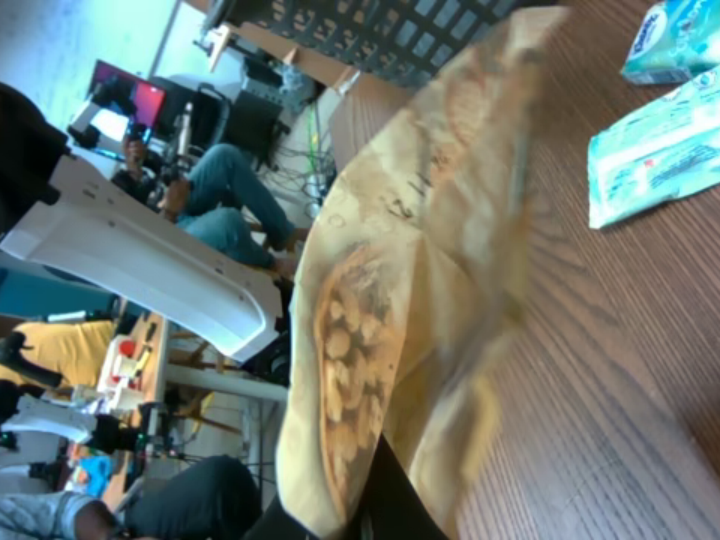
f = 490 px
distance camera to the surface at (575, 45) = 0.439m
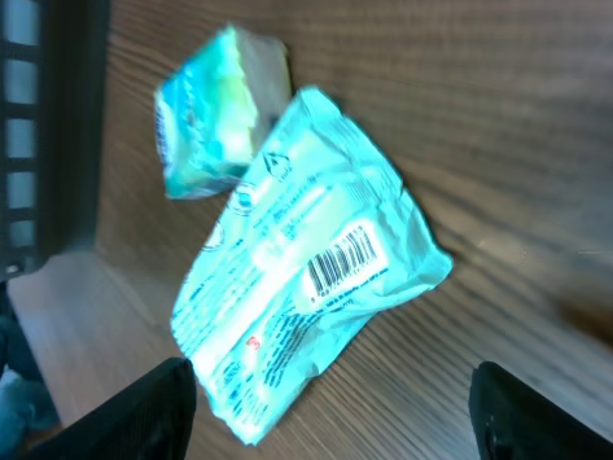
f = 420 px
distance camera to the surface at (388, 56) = 0.139m
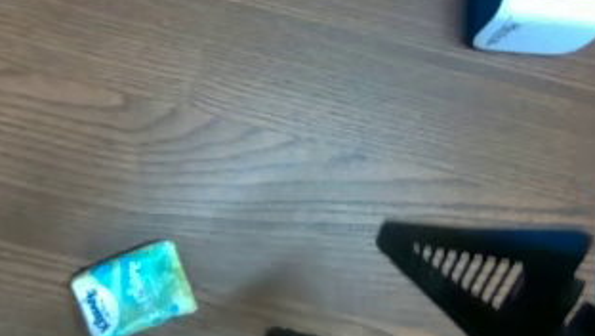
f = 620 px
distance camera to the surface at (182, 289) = 0.408m
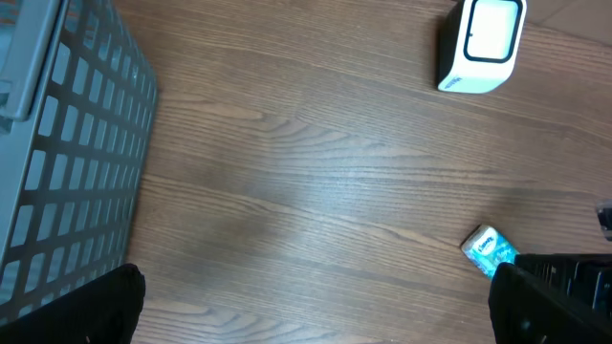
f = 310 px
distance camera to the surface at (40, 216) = 0.213m
